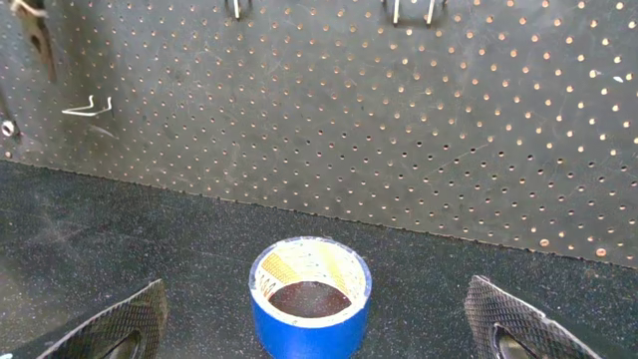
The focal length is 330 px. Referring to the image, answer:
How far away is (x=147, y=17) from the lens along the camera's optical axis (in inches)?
13.73

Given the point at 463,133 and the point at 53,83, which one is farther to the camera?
the point at 53,83

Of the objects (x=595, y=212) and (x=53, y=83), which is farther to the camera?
(x=53, y=83)

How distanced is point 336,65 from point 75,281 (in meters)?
0.319

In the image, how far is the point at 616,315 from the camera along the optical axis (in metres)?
0.278

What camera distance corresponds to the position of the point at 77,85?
407 millimetres

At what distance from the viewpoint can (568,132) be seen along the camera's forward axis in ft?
0.958

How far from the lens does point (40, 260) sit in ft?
1.049

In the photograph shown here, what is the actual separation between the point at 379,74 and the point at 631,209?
0.268 metres

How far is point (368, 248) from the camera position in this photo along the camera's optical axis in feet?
1.135

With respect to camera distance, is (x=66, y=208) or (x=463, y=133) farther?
(x=66, y=208)

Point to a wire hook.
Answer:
[91, 106]

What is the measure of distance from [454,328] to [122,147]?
1.431 feet

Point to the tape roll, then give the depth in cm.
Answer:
(310, 300), 28.5 cm

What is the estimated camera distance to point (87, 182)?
1.467ft

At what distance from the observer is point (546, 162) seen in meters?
0.306

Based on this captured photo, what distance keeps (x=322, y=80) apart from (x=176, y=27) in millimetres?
167

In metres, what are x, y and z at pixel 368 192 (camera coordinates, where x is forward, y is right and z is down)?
(0.366, 0.057, 0.011)

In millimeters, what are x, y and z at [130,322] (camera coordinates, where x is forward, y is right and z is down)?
(78, -45, 34)
